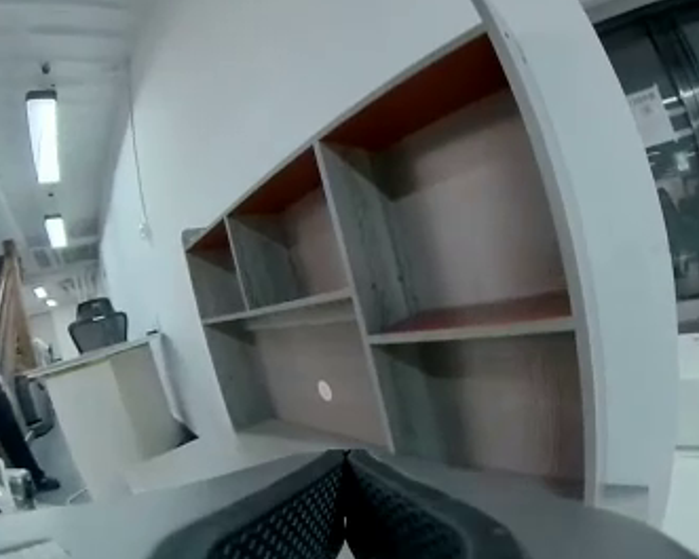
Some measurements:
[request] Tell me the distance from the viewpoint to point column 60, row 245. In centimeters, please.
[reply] 308.2 cm
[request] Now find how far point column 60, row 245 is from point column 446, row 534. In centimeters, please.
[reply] 468.6 cm
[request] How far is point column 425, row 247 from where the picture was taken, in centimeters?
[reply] 46.4 cm
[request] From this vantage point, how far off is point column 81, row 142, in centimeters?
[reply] 221.0 cm
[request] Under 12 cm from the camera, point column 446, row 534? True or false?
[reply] True
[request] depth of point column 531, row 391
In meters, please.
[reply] 0.382 m
